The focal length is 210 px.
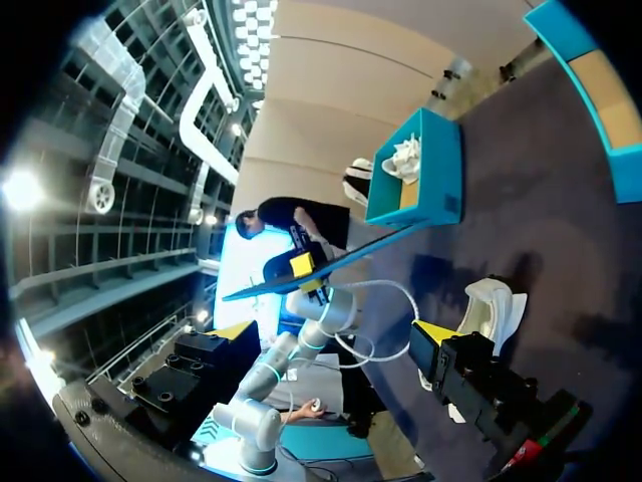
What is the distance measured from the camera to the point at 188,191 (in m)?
4.614

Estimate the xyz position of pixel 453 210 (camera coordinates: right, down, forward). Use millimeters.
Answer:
(292, -90, 458)

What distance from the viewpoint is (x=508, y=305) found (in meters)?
0.247

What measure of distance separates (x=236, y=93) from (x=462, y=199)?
6.678m

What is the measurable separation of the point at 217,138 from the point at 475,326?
21.976ft

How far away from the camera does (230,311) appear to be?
1.754m

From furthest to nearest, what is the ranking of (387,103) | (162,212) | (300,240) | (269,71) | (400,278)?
(162,212) > (387,103) > (269,71) > (400,278) > (300,240)

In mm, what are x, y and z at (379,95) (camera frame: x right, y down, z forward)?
(486, -1656, 1853)

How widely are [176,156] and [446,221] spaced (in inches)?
228.39

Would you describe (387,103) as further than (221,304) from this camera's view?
Yes

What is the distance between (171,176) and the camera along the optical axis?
3.768 m

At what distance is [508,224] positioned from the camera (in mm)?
315

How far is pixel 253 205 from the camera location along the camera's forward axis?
1974 mm

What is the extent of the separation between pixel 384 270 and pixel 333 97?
6.712 feet

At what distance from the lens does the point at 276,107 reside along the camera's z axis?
1914mm

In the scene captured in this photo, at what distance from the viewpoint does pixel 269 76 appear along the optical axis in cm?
161.9

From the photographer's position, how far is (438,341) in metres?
0.083

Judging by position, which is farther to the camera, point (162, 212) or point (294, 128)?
point (162, 212)

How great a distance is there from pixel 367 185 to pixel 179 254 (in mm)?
5907

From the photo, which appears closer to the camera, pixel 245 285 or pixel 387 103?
pixel 245 285

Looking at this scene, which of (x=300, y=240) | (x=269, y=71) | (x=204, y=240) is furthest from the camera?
(x=204, y=240)

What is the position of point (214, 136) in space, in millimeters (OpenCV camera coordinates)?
(-3474, -3180, 4727)

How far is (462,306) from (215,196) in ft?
22.028
